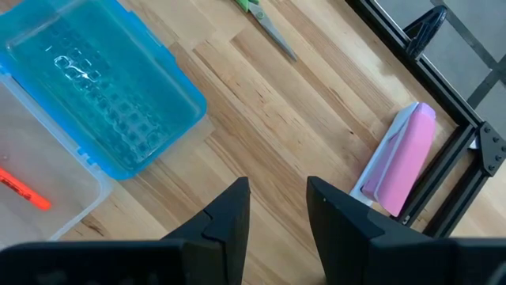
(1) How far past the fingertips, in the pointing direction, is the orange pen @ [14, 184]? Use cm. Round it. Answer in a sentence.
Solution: That'd be 14 cm.
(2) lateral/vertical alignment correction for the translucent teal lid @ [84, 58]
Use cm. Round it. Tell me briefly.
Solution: Roughly 22 cm left and 4 cm up.
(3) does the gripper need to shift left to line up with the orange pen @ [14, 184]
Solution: yes
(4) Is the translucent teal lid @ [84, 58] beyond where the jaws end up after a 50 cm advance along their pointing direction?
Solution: no
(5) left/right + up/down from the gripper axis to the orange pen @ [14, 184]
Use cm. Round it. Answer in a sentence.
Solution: Move the gripper 27 cm left and 8 cm down.
